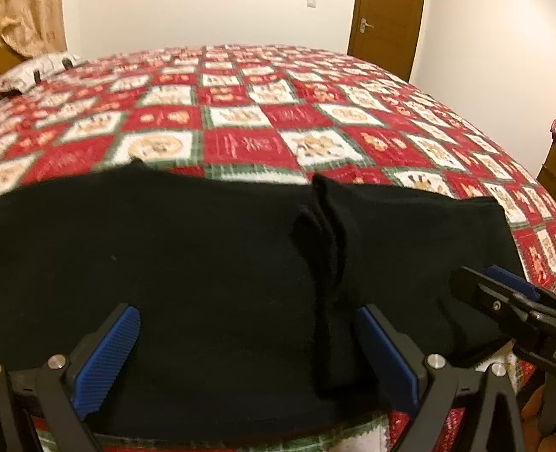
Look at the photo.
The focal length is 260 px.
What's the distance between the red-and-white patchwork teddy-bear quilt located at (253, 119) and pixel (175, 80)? 10.4 inches
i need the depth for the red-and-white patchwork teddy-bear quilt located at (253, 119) 12.3 inches
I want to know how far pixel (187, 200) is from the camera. 6.0 inches
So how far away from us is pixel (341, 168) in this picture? 9.4 inches
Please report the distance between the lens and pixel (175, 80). 17.3 inches
